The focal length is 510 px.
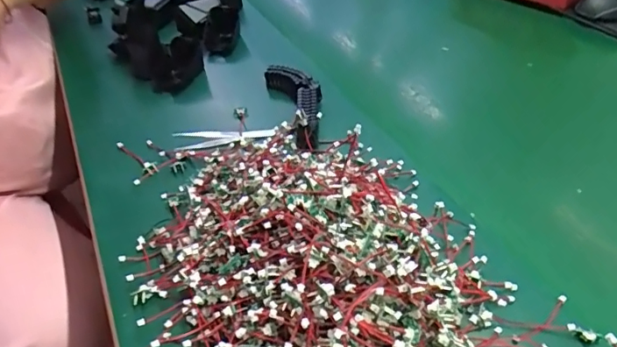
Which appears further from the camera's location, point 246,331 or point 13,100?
point 13,100

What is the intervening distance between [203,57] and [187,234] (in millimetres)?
315

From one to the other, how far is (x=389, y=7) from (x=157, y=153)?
0.928 metres

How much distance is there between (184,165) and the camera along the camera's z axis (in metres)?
0.508

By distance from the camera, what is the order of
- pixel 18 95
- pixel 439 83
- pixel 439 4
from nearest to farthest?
pixel 18 95
pixel 439 4
pixel 439 83

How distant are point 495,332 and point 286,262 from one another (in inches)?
5.99

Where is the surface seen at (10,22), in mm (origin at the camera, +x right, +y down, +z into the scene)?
(-401, -203, 682)

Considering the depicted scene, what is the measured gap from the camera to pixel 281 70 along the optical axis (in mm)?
603

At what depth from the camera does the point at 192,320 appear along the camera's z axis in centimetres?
36.4

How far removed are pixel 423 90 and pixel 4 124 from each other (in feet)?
3.529

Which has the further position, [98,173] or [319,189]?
[98,173]

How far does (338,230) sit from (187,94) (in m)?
0.344

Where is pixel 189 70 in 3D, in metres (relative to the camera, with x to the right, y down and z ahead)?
(-0.151, -0.131, 0.646)

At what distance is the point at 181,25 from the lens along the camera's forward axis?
76.4cm

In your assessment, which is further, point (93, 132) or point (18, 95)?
point (18, 95)

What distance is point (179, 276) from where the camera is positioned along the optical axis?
383 millimetres

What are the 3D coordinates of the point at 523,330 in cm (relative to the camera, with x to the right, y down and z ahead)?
(15.0, 11.0, 35.4)

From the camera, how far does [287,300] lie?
0.321m

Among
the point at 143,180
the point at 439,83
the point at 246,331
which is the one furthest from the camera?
the point at 439,83

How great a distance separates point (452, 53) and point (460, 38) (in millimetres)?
44

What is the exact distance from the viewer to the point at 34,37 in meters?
0.729

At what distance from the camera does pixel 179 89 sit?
625mm

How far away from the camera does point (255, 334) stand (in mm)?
336
